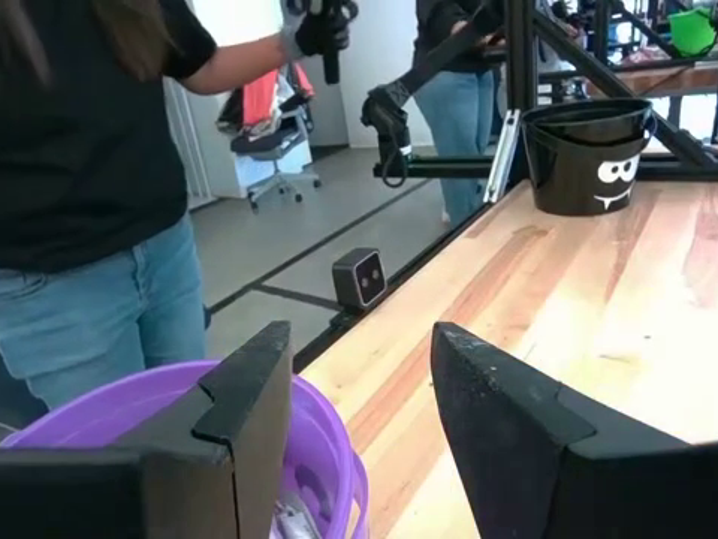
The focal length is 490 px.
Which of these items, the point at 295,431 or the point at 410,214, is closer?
the point at 295,431

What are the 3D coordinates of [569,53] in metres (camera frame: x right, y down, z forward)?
(0.286, -0.296, 0.681)

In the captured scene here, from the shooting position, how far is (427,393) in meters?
0.356

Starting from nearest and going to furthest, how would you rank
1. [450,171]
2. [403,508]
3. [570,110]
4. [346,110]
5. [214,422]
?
[214,422] < [403,508] < [570,110] < [450,171] < [346,110]

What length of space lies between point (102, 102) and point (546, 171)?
22.03 inches

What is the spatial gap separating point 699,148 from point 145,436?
760 millimetres

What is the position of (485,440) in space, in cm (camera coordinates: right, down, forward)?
(2.0, 2.8, 8.0)

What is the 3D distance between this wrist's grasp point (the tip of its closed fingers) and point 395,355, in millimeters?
300

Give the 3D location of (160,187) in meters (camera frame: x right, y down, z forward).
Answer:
(-0.290, -0.119, 0.692)

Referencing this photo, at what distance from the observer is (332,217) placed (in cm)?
358.6

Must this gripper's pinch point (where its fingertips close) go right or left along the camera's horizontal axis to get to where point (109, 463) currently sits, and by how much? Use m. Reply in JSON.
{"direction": "left", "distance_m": 0.022}

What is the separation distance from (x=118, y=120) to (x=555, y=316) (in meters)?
0.570

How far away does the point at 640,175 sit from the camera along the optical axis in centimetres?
69.0

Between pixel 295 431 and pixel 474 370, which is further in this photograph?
pixel 295 431

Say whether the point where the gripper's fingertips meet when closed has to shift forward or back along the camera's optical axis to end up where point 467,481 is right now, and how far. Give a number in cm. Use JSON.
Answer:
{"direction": "back", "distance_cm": 2.2}

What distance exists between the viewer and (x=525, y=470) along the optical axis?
68 mm

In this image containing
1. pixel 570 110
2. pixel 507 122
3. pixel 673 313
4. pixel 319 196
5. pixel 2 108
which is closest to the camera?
pixel 673 313

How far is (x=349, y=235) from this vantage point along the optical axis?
10.502ft

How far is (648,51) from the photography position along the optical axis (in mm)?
1764

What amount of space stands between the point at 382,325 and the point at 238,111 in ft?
12.526

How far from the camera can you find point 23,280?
591 mm

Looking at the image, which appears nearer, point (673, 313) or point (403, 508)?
point (403, 508)

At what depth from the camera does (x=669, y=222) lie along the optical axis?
0.554 metres

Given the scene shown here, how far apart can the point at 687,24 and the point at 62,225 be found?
1844 mm

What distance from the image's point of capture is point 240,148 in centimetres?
407.6

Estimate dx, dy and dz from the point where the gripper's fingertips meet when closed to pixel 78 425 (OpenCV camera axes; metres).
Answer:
(-0.126, 0.050, 0.094)

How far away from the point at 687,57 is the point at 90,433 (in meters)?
1.884
